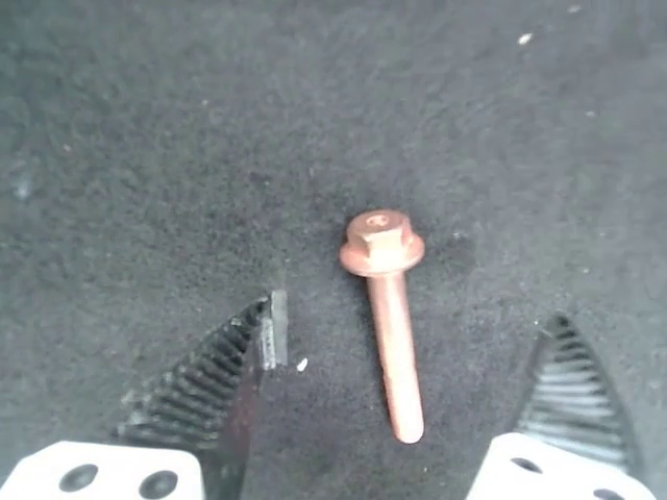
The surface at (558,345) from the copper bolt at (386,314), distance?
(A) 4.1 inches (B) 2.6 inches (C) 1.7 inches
C
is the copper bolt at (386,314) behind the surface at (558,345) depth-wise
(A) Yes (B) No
A
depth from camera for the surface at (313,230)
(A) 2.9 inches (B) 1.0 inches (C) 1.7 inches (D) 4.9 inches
D
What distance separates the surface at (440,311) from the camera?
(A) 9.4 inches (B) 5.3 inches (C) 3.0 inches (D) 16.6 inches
B
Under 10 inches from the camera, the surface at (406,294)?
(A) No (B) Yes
B
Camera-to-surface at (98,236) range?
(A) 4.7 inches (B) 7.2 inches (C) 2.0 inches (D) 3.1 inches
A
